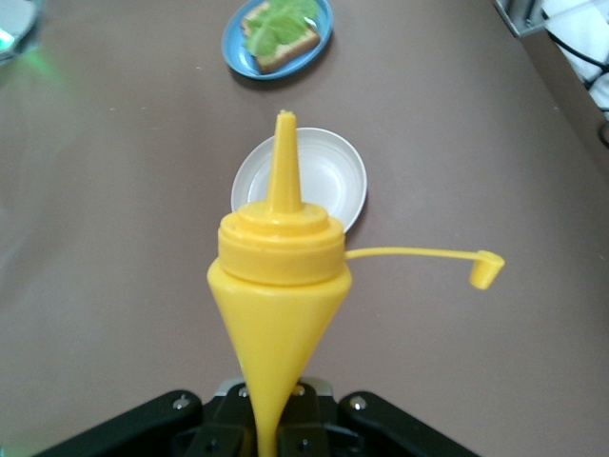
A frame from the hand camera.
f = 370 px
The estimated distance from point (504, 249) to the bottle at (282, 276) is 42.3 centimetres.
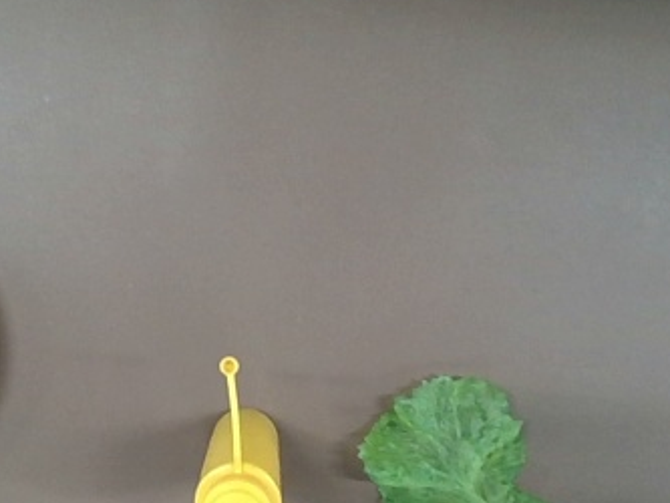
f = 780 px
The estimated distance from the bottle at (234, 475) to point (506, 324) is 24.2 centimetres.
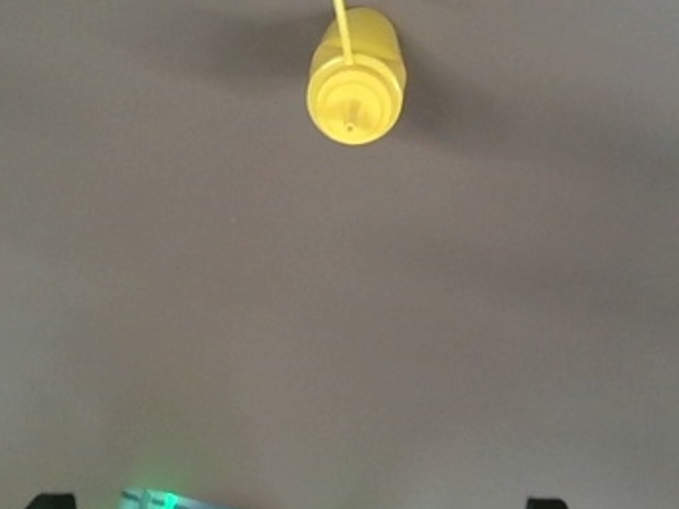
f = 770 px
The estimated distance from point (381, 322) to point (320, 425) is 11.8 centimetres.
